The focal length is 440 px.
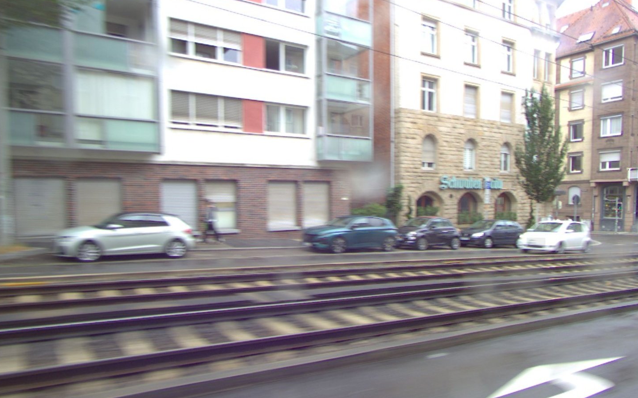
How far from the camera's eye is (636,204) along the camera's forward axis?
45802 millimetres

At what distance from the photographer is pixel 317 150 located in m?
21.9

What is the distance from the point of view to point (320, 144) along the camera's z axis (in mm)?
21666

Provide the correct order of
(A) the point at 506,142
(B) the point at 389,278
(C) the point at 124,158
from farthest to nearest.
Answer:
(A) the point at 506,142 → (C) the point at 124,158 → (B) the point at 389,278

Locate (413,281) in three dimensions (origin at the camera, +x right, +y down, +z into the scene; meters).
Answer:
(2.02, 1.71, 9.52)

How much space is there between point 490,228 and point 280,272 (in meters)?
15.9

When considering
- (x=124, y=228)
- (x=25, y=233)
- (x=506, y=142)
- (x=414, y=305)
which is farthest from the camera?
(x=506, y=142)

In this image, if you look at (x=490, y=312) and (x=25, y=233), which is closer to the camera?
(x=490, y=312)

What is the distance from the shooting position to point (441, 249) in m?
20.4

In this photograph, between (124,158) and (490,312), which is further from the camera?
(124,158)

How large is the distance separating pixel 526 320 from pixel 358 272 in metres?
5.45

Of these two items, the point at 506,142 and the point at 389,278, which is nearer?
the point at 389,278

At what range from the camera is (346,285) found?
906 cm

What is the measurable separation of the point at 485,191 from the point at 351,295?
2035cm

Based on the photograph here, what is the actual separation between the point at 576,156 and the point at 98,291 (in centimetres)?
5713

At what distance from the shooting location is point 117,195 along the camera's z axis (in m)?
16.7

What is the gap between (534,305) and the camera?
7990 millimetres

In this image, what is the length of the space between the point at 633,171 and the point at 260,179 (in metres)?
39.9

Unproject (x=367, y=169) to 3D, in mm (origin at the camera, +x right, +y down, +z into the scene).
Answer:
(2977, -1747, 27514)

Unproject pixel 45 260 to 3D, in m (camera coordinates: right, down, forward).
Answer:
(-7.86, 1.68, 11.85)

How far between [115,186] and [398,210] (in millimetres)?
15407

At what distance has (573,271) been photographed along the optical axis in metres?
13.0

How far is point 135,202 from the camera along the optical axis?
55.8ft
